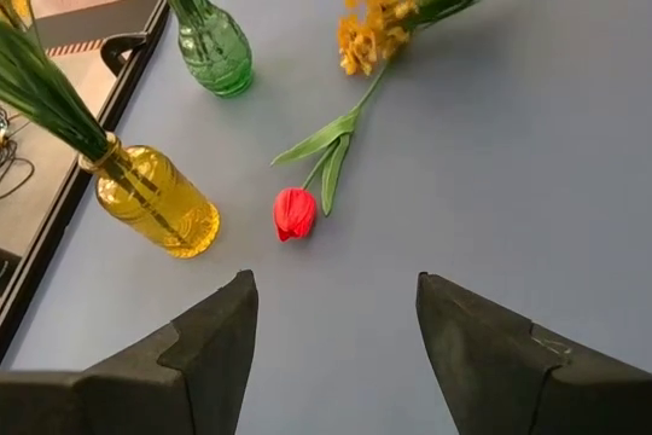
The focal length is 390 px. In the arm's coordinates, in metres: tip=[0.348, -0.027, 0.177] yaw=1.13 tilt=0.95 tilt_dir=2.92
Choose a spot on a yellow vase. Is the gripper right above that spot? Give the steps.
Yellow vase: pixel (147, 195)
Going straight down, the gripper lands at: (400, 393)
Offset right in the image ≈ -0.165 m
Offset up in the image ≈ 0.137 m
Image right, in the arm's axes = (cos(yaw), sin(yaw)) = (cos(1.13), sin(1.13)) = (0.427, 0.904)
Image up, in the arm's axes = (-sin(yaw), cos(yaw)) = (-0.904, 0.427)
Move = offset right · image right + offset up · image up = -0.165 · (0.427, 0.904) + 0.137 · (-0.904, 0.427) = (-0.194, -0.091) m
New position = tip + move = (0.348, -0.027) + (-0.194, -0.091) = (0.154, -0.118) m
Distance to move = √((-0.194)² + (-0.091)²) = 0.214 m
Lined up (within 0.02 m)? 0.214 ≥ 0.02, so no
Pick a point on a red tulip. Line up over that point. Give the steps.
Red tulip: pixel (292, 207)
Going straight down, the gripper lands at: (400, 393)
Offset right in the image ≈ -0.064 m
Offset up in the image ≈ 0.139 m
Image right, in the arm's axes = (cos(yaw), sin(yaw)) = (cos(1.13), sin(1.13)) = (0.427, 0.904)
Image up, in the arm's axes = (-sin(yaw), cos(yaw)) = (-0.904, 0.427)
Move = offset right · image right + offset up · image up = -0.064 · (0.427, 0.904) + 0.139 · (-0.904, 0.427) = (-0.153, 0.001) m
New position = tip + move = (0.348, -0.027) + (-0.153, 0.001) = (0.195, -0.026) m
Distance to move = √((-0.153)² + 0.001²) = 0.153 m
Lined up before moving (within 0.02 m)? 0.153 ≥ 0.02, so no
